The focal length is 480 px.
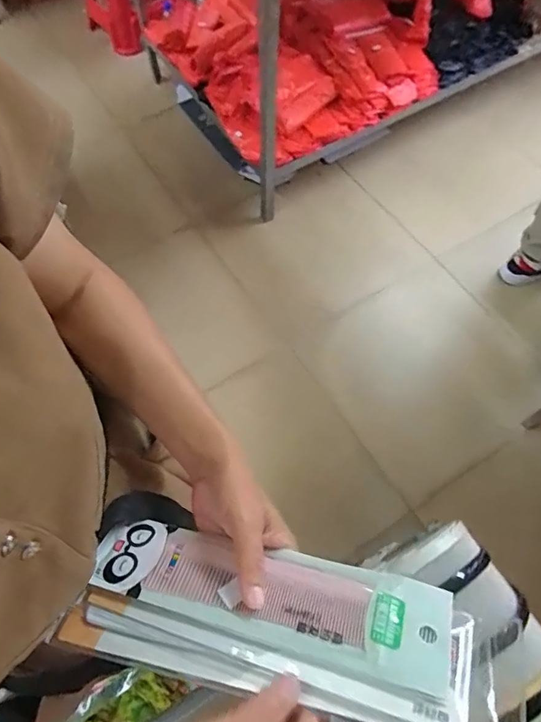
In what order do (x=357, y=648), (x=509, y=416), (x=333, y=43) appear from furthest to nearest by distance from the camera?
1. (x=333, y=43)
2. (x=509, y=416)
3. (x=357, y=648)

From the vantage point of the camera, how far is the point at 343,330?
150.0cm

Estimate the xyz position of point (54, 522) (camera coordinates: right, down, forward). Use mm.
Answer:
(-135, 101, 290)

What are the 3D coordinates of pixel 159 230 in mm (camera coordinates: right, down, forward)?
(-410, -478, 1766)

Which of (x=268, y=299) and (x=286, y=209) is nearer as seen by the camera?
(x=268, y=299)

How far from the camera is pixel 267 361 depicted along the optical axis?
4.814ft

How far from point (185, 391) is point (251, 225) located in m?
1.452

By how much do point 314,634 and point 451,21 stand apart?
6.687ft

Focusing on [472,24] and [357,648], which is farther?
[472,24]

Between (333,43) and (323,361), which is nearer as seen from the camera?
(323,361)

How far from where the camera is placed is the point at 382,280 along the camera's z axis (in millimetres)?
1558

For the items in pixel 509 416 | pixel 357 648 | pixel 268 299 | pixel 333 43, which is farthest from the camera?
pixel 333 43

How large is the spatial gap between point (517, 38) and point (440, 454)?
61.26 inches

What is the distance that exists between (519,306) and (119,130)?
5.314 ft

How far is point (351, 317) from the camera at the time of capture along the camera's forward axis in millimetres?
1515

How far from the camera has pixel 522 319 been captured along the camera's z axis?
1.552 metres

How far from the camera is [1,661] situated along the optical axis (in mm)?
285

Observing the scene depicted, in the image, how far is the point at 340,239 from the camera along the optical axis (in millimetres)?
1651

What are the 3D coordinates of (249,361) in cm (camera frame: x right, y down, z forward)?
(-6.6, 0.1, 146.9)

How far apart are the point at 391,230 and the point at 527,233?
0.393 m

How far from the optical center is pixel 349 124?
1.607 meters

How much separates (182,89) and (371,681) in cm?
220.2

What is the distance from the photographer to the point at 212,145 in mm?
1943
